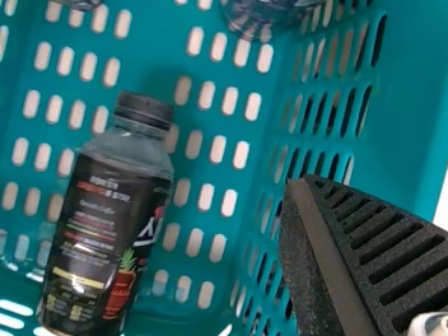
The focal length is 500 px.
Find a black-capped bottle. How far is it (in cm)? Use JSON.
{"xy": [112, 214], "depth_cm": 30.6}
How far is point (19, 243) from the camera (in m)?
0.381
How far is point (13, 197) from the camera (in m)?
0.380
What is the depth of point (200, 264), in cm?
37.6
